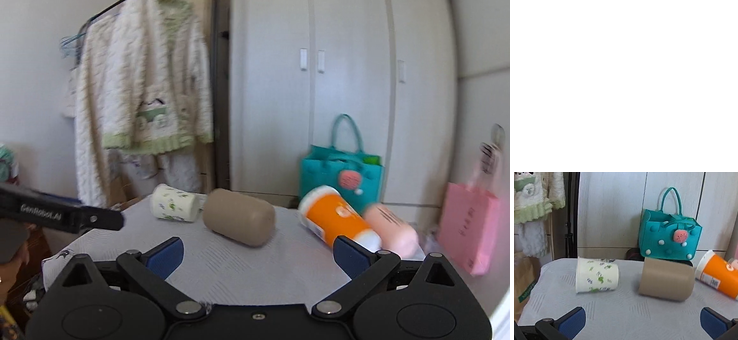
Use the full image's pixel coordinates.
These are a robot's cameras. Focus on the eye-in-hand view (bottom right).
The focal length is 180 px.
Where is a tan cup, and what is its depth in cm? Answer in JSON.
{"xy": [666, 279], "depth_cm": 33.2}
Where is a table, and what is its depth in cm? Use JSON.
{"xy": [639, 330], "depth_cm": 28.0}
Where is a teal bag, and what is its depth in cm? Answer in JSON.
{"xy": [669, 239], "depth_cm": 83.8}
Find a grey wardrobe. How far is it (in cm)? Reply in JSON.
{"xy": [651, 178], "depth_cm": 86.8}
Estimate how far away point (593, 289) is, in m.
0.33
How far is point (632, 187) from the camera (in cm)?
87.0
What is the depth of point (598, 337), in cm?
25.2
